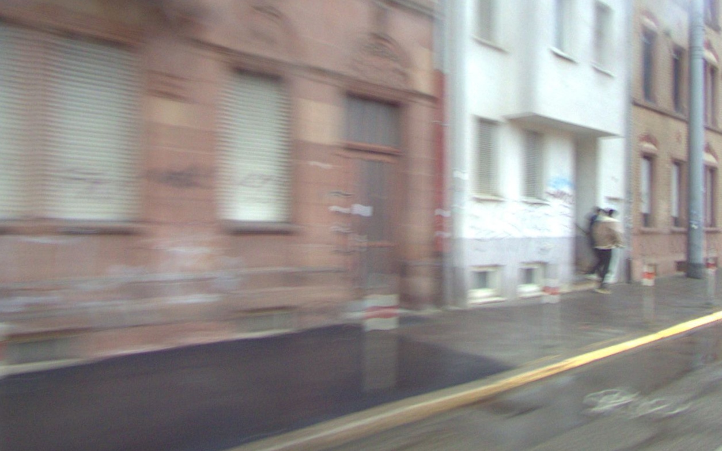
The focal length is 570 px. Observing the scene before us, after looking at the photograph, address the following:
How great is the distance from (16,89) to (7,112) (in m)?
0.24

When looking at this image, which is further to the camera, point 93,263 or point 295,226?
point 295,226

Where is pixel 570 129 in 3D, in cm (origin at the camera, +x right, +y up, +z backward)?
(458, 202, -1278)

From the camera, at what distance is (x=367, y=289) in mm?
9091

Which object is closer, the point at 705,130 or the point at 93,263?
the point at 93,263

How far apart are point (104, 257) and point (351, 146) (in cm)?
407

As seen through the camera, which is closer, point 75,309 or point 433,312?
point 75,309

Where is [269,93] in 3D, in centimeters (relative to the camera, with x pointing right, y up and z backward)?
(-125, 173, -771)

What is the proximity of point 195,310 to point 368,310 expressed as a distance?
3.12 m

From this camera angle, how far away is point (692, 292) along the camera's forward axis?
1269cm

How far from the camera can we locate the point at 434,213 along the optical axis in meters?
9.70

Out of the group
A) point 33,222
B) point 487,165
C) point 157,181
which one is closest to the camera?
point 33,222

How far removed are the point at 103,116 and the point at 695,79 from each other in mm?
15809

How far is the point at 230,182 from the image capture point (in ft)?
24.0

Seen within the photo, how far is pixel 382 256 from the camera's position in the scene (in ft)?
30.6

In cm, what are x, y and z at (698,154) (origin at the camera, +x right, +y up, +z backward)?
(918, 188, -1608)

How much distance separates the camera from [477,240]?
10.5 m

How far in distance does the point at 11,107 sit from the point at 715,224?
20.7 m

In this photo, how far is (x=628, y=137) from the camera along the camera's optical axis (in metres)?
14.9

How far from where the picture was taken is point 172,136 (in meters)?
6.46

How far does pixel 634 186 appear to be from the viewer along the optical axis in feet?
49.1

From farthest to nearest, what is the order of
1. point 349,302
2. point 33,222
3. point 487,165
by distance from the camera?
point 487,165, point 349,302, point 33,222

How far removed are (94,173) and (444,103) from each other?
19.3 feet
